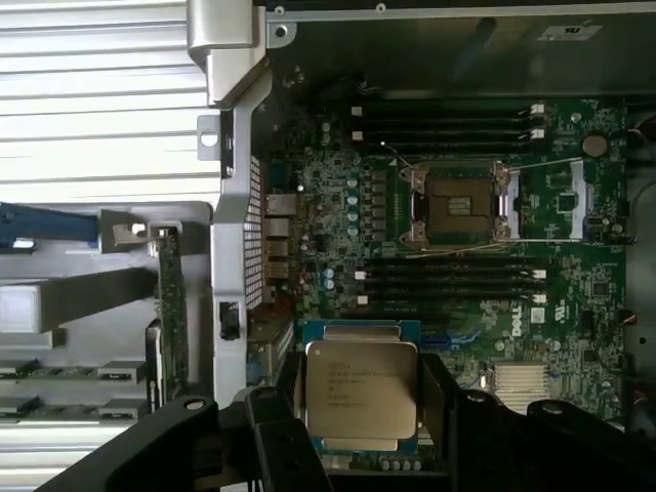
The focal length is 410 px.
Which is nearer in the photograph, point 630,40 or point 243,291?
point 243,291

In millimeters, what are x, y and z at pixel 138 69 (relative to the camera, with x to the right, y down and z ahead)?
(-176, -170, 374)

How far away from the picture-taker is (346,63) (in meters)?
0.271

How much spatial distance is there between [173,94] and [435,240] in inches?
10.76

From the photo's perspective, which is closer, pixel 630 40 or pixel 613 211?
pixel 630 40

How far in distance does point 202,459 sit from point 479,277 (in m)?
0.302

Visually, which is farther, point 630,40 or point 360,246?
point 360,246

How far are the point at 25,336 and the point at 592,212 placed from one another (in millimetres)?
521

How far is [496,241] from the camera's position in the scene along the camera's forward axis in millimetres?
346

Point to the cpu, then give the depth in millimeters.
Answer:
(361, 394), 135 millimeters

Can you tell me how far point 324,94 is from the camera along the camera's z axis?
1.106 feet

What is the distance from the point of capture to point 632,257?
13.78 inches

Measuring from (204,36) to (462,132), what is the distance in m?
0.229

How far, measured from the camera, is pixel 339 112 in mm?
349

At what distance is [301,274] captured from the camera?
1.162 ft

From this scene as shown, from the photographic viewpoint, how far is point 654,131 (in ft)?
1.105

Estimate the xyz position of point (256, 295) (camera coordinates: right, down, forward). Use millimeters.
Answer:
(-48, 31, 278)

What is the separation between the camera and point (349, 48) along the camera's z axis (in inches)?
9.58
